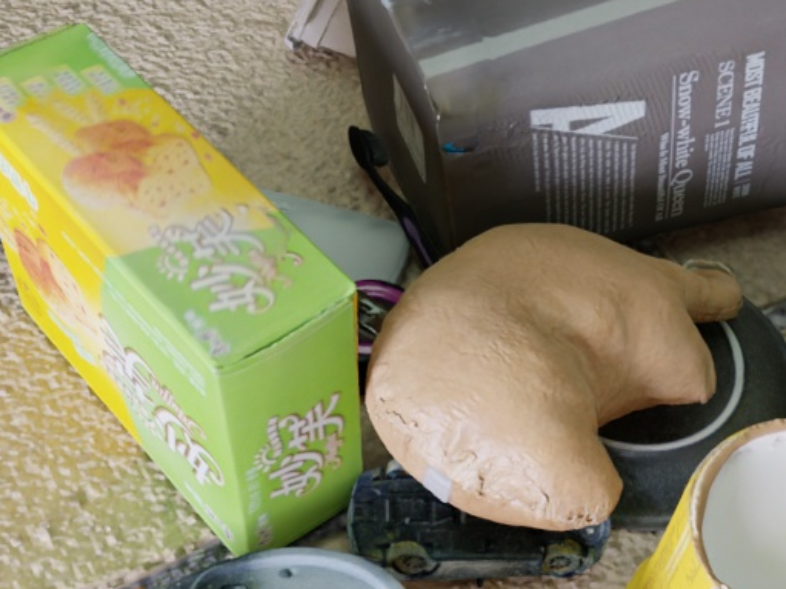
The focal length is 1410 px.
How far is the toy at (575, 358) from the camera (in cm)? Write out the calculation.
Edges: (366, 379), (716, 377)
Physical size ~ 16.5 cm
Size in the image = sqrt((716 - 366)**2 + (379 - 377)**2) = 350 px
Distance = focal length * physical size / size in the image = 1410 * 16.5 / 350 = 66.5 cm
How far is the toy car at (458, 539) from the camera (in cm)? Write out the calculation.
Edges: (350, 496), (598, 559)
Physical size ~ 11.7 cm
Size in the image = sqrt((598 - 350)**2 + (559 - 496)**2) = 256 px
Distance = focal length * physical size / size in the image = 1410 * 11.7 / 256 = 64.4 cm
